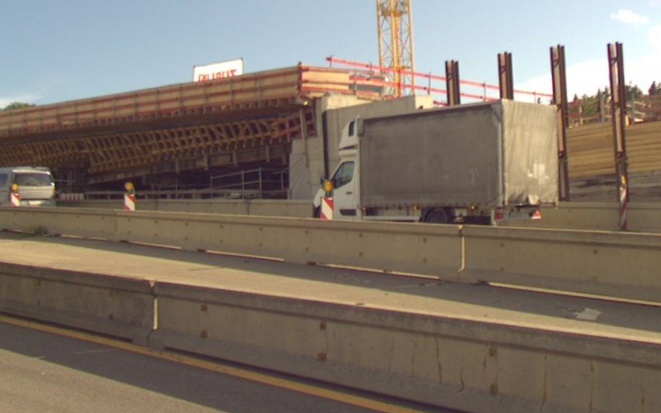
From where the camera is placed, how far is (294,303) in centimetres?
1004

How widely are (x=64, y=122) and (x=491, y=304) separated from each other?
3918 cm

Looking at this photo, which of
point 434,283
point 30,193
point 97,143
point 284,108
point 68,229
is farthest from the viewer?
point 97,143

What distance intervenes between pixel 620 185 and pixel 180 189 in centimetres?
2536

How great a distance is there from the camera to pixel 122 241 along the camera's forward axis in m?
20.3

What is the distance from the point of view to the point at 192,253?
1754 centimetres

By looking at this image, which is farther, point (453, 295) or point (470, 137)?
point (470, 137)

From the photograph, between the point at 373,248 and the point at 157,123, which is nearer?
the point at 373,248

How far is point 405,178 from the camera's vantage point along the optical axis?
20739 mm

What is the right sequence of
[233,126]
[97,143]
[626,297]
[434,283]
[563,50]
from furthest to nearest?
[97,143] > [233,126] > [563,50] > [434,283] > [626,297]

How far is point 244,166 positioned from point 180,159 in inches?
132

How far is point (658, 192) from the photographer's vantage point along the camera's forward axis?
23509 mm

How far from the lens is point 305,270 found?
1377cm

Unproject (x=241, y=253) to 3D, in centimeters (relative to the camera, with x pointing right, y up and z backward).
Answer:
(-175, -88, -1603)

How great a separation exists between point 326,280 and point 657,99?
112 feet

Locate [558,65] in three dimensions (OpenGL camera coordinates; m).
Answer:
(7.46, 4.47, -25.67)

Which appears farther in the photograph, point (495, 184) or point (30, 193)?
point (30, 193)

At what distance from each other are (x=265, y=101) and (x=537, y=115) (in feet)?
59.6

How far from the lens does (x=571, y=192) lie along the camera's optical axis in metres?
18.4

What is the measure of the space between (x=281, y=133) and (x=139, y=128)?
913cm

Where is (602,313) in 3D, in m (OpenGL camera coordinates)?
(2.95, -1.12, -8.58)

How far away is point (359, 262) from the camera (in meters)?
13.2

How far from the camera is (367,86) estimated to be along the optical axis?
34979mm
